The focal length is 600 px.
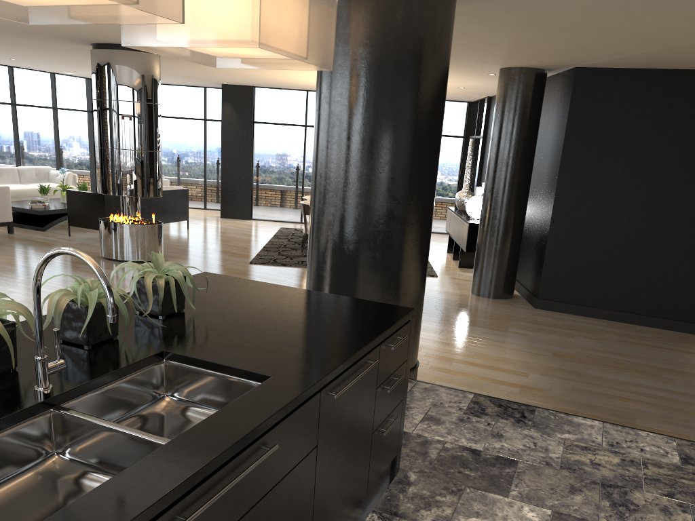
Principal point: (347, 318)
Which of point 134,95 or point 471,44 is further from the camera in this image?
point 134,95

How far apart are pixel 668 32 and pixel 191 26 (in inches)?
160

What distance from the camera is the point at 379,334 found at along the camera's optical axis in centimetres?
236

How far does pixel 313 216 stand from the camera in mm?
3937

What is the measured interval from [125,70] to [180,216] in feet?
12.2

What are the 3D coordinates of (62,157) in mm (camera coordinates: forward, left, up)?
(13119, 6249, 3524)

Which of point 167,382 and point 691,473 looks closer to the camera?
point 167,382

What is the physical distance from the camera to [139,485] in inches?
49.3

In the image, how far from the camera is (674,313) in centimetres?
669

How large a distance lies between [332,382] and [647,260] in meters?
5.87

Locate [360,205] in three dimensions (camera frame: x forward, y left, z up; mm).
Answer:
(3803, -84, 716)

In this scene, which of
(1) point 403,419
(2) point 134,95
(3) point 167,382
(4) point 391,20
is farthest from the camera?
(2) point 134,95

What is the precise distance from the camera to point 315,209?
12.8 ft

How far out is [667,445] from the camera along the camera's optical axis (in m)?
3.49

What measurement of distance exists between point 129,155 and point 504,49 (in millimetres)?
4771

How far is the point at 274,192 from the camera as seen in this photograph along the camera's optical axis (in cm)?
1292

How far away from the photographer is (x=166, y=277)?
234 cm

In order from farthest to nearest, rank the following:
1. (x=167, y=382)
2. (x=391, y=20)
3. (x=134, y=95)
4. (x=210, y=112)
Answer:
(x=210, y=112) → (x=134, y=95) → (x=391, y=20) → (x=167, y=382)

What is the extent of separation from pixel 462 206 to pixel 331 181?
708 centimetres

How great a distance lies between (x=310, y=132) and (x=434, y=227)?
3.31 m

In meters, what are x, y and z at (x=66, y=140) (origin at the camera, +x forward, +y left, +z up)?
(13.16, 6.16, 3.89)

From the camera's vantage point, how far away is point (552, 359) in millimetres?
5485

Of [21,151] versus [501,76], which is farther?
[21,151]
